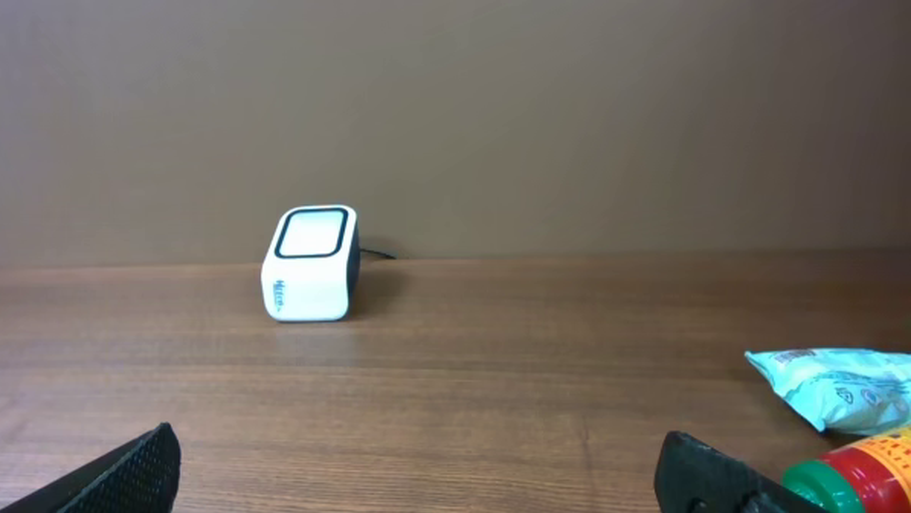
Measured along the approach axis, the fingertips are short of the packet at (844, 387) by 184 mm.
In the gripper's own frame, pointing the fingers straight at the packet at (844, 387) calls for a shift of 270 mm right and 124 mm down.
